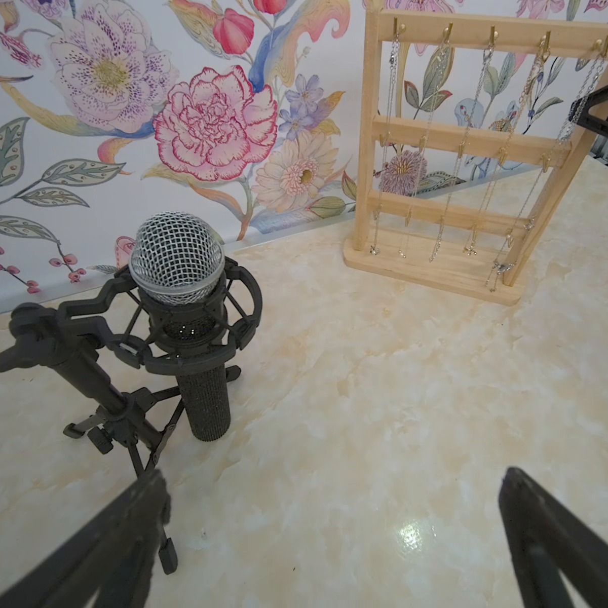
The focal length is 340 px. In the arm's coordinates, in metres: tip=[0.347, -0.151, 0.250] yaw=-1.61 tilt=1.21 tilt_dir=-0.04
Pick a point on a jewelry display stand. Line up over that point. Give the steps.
Jewelry display stand: pixel (456, 271)
Going straight down, the gripper lands at: (339, 581)
Gap right in the image ≈ 0.163 m
Gap up in the image ≈ 0.310 m
Image right, in the arm's axes = (cos(yaw), sin(yaw)) = (cos(-1.61), sin(-1.61)) = (-0.039, -0.999)
Image up, in the arm's axes = (-sin(yaw), cos(yaw)) = (0.999, -0.039)
Move = gap right × image right + gap up × image up = 0.163 × (-0.039, -0.999) + 0.310 × (0.999, -0.039) = (0.303, -0.175) m
New position = tip + move = (0.347, -0.151) + (0.303, -0.175) = (0.650, -0.326) m
Distance to move = √(0.303² + (-0.175)²) = 0.350 m
Already lined up (within 0.02 m)? 0.350 ≥ 0.02, so no
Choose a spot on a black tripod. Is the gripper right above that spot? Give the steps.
Black tripod: pixel (58, 340)
Going straight down, the gripper lands at: (339, 581)
Gap right in the image ≈ -0.159 m
Gap up in the image ≈ 0.087 m
Image right, in the arm's axes = (cos(yaw), sin(yaw)) = (cos(-1.61), sin(-1.61)) = (-0.039, -0.999)
Image up, in the arm's axes = (-sin(yaw), cos(yaw)) = (0.999, -0.039)
Move = gap right × image right + gap up × image up = -0.159 × (-0.039, -0.999) + 0.087 × (0.999, -0.039) = (0.093, 0.155) m
New position = tip + move = (0.347, -0.151) + (0.093, 0.155) = (0.440, 0.004) m
Distance to move = √(0.093² + 0.155²) = 0.181 m
Lined up (within 0.02 m)? 0.181 ≥ 0.02, so no
